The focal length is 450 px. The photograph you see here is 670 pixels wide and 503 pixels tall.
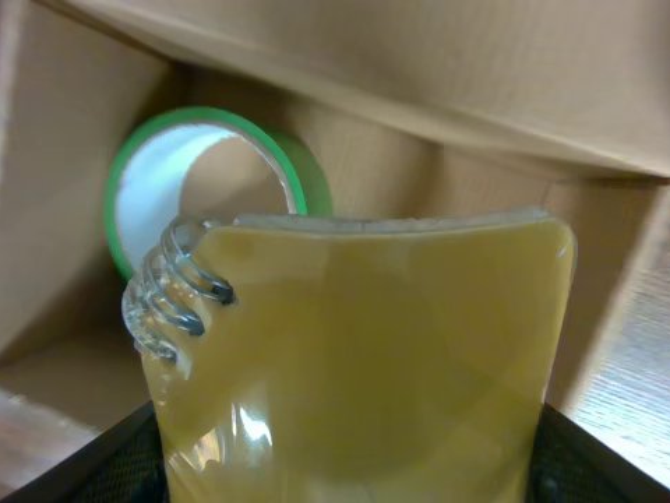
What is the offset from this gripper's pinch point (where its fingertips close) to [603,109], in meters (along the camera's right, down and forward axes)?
(0.064, -0.070, 0.015)

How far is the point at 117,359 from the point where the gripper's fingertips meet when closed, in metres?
0.14

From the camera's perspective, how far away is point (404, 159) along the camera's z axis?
0.22m

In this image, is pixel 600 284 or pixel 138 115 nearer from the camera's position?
pixel 600 284

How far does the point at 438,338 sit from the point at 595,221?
0.11 meters

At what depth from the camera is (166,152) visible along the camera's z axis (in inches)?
8.12

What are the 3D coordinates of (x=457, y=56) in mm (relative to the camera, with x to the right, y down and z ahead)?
(31, -50, 115)

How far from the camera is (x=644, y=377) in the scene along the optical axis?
21.3 cm

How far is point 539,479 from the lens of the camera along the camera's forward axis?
7.9cm

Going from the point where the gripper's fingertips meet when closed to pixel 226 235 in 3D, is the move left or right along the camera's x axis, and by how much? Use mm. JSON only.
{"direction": "left", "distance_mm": 20}

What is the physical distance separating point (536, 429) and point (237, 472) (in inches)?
2.06

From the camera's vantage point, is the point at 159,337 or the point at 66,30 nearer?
the point at 159,337

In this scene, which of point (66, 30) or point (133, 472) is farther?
point (66, 30)

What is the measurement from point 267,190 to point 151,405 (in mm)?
161

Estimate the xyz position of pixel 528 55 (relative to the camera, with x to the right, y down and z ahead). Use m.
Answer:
(0.049, -0.049, 0.111)

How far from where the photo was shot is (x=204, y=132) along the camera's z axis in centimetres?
19.6

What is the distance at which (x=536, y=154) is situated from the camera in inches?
5.90

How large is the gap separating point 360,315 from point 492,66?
0.08m

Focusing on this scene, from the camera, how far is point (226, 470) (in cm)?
7.5

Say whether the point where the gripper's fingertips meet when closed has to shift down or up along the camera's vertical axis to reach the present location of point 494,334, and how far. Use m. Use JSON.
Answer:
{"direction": "up", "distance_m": 0.021}

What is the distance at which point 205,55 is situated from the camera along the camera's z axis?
0.564 ft

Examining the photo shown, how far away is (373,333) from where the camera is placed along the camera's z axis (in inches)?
2.77

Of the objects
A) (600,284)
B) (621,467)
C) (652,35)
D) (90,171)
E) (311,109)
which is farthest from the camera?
(311,109)

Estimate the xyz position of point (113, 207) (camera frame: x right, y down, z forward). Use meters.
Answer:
(-0.095, -0.019, 0.197)

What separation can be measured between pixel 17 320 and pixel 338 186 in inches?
5.68

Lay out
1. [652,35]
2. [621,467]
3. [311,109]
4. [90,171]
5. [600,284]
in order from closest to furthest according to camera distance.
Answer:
[621,467] < [652,35] < [600,284] < [90,171] < [311,109]

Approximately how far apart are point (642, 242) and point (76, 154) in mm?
190
